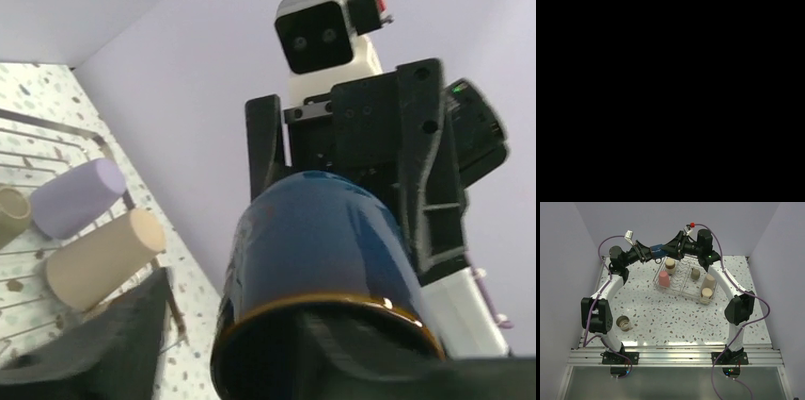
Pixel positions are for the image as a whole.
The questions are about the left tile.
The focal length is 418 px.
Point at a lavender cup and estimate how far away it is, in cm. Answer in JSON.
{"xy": [77, 197], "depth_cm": 50.2}
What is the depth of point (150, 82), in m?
0.841
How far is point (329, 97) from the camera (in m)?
0.256
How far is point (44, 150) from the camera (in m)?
0.637
